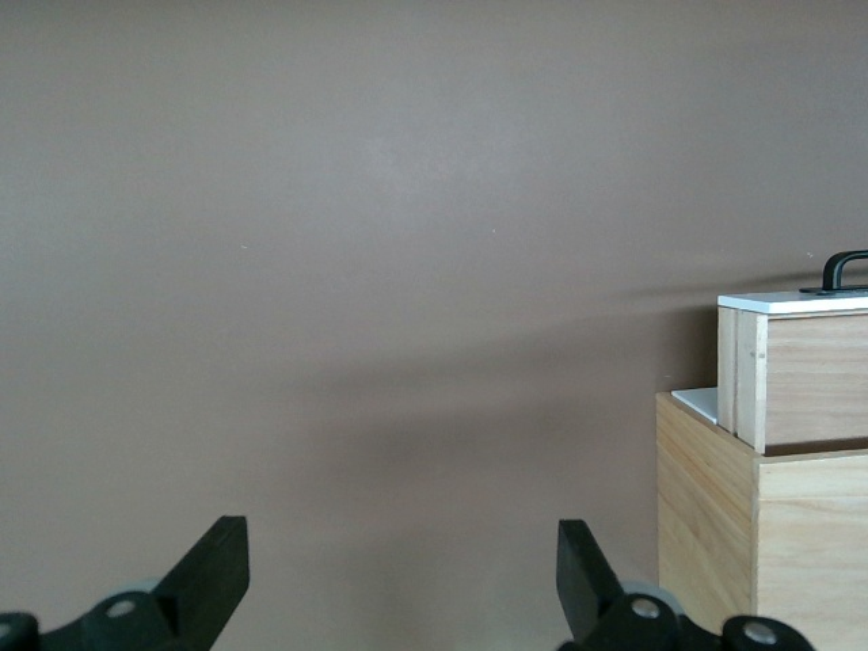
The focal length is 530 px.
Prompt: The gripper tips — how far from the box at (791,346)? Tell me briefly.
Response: The box at (791,346) is located 401 millimeters from the end effector's fingertips.

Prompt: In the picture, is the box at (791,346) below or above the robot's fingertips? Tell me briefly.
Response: In the picture, the box at (791,346) is above the robot's fingertips.

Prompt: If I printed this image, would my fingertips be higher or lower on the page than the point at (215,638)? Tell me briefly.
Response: In the image, the fingertips appear higher than the point at (215,638).

